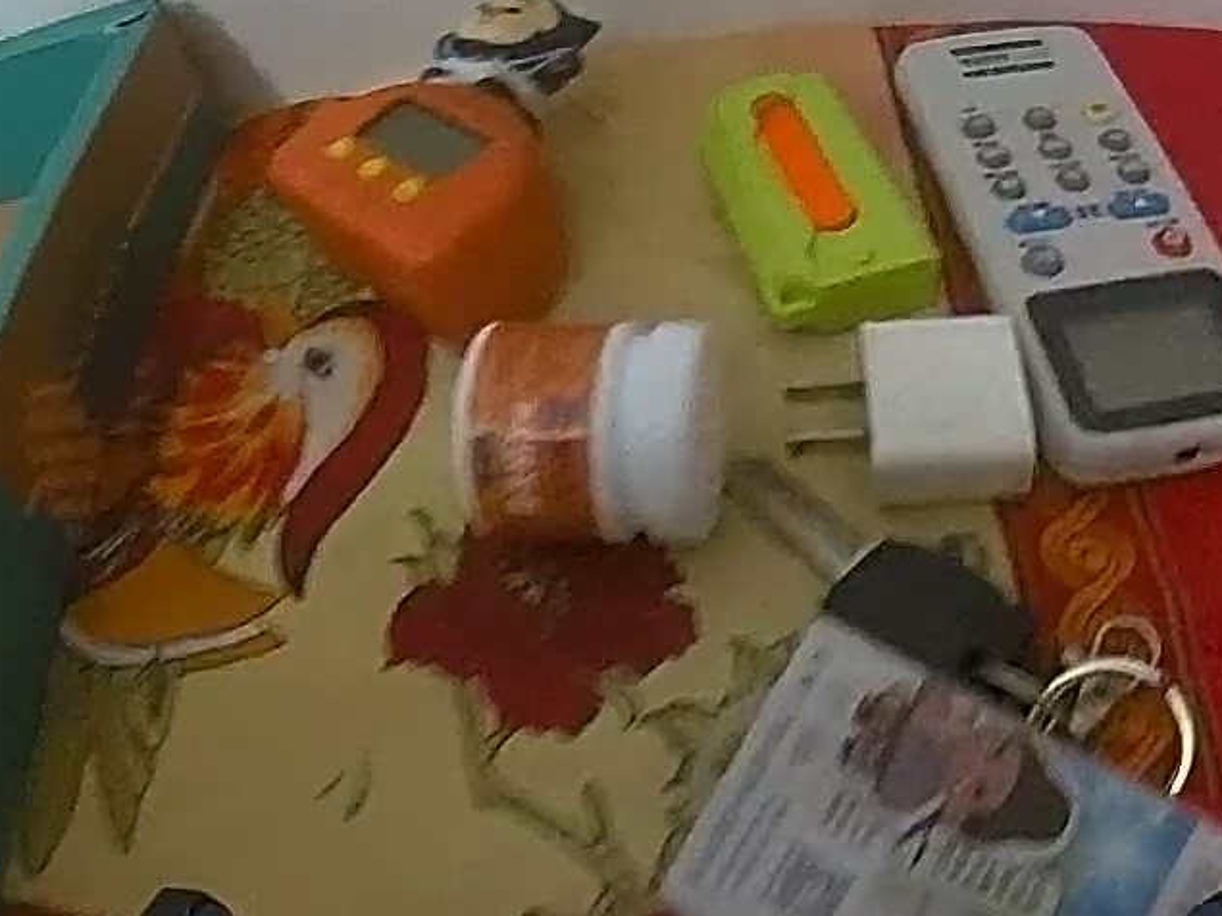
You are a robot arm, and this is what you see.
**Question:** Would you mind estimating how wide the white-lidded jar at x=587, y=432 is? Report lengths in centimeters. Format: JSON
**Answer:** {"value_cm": 4.7}

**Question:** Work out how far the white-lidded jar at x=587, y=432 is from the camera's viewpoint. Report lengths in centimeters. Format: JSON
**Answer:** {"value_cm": 19.9}

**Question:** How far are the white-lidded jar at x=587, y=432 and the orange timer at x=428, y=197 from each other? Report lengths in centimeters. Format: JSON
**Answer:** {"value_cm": 7.1}

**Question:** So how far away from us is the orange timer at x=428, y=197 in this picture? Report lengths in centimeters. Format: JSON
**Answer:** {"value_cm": 23.1}

